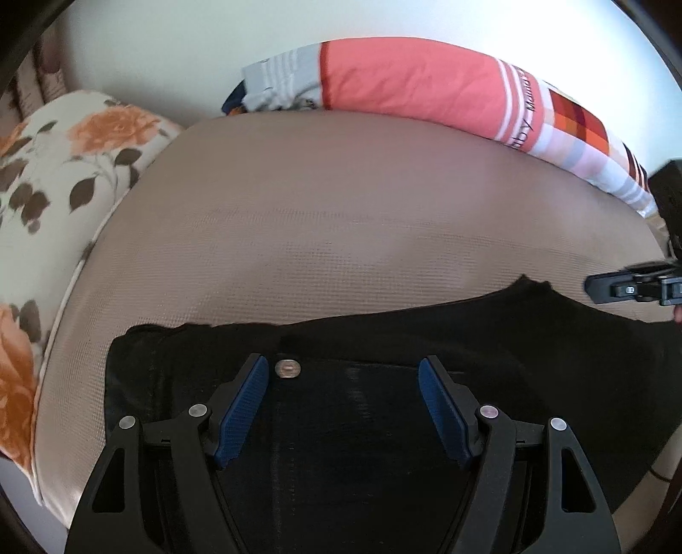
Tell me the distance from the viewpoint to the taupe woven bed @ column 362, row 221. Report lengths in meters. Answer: Roughly 0.221 m.
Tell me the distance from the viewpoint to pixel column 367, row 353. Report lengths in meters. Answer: Roughly 0.135 m.
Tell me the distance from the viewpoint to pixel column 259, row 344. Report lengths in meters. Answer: Roughly 0.132 m.
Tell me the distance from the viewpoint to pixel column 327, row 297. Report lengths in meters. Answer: Roughly 0.182 m.
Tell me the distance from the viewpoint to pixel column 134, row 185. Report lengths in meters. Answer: Roughly 0.260 m.
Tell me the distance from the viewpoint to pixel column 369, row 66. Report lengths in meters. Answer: Roughly 0.283 m.
